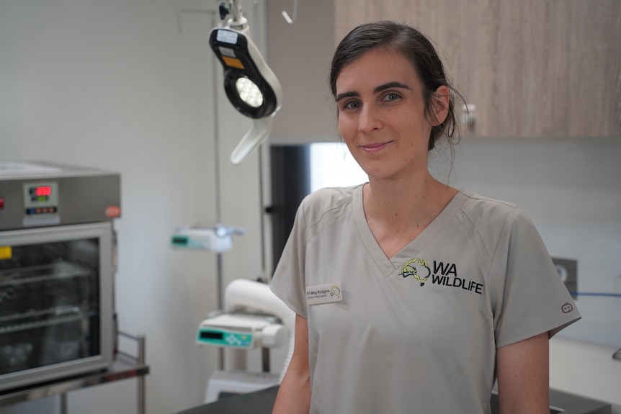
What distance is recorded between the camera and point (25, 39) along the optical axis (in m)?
2.65

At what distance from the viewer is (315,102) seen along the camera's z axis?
288cm

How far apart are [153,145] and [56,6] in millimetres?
671

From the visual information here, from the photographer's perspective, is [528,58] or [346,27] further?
[346,27]

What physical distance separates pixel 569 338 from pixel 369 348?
3.83 feet

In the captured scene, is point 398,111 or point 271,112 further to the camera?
point 271,112

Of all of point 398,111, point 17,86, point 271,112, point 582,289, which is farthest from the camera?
point 17,86

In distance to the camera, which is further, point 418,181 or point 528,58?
point 528,58

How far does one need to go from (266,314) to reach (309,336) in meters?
1.14

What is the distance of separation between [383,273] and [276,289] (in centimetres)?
26

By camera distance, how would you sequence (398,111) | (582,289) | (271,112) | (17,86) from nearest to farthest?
(398,111) < (271,112) < (582,289) < (17,86)

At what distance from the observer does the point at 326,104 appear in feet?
8.91

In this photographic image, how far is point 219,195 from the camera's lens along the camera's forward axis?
307 cm

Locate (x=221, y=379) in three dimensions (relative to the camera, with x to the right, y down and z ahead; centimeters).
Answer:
(-30, 58, 232)

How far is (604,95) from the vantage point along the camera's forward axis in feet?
5.21

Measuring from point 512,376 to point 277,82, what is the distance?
753 mm

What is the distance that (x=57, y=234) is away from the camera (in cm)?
210

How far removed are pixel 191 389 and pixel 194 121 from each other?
1235 mm

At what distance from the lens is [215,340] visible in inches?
90.6

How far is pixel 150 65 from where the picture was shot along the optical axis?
2.97 m

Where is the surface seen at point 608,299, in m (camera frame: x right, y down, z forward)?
(0.85, 0.26, 1.96)

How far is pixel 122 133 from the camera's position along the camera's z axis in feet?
9.55

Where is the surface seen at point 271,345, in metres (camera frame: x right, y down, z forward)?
(-0.12, 0.44, 2.18)
